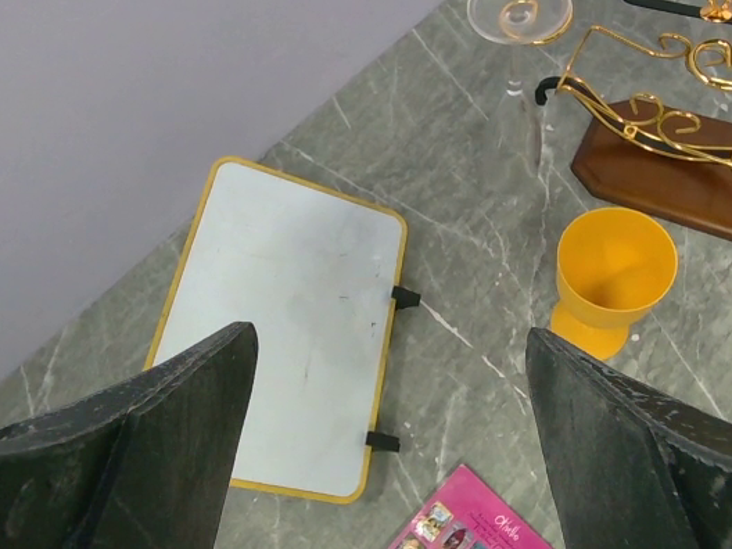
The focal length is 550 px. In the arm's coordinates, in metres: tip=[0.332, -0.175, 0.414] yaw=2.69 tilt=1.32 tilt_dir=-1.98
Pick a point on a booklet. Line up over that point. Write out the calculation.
Booklet: at (466, 546)
Going straight down, the gripper lands at: (476, 472)
Error right in the image ≈ -0.012 m
Error up in the image ≈ -0.062 m
Image right, in the arm's axes = (cos(yaw), sin(yaw)) = (cos(2.69), sin(2.69)) = (-0.900, 0.436)
Image up, in the arm's axes = (-sin(yaw), cos(yaw)) = (-0.436, -0.900)
Move = error right × image right + error up × image up = -0.012 × (-0.900, 0.436) + (-0.062) × (-0.436, -0.900) = (0.038, 0.051) m
Target = tip + move = (0.332, -0.175) + (0.038, 0.051) = (0.370, -0.124) m
Length of the move = √(0.038² + 0.051²) = 0.064 m
Lined up before moving (within 0.02 m)? 0.064 ≥ 0.02, so no
